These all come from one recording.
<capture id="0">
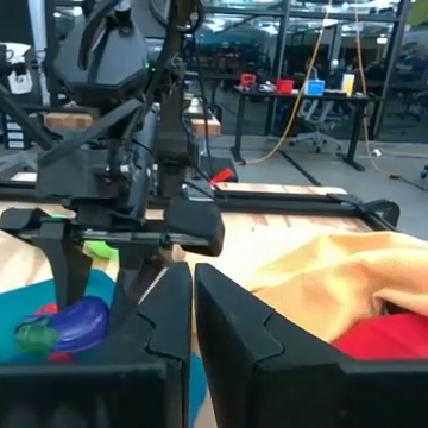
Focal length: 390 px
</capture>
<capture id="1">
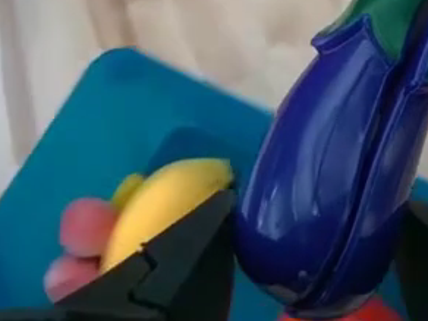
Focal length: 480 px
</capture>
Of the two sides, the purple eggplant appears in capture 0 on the left.
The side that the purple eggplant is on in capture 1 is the right.
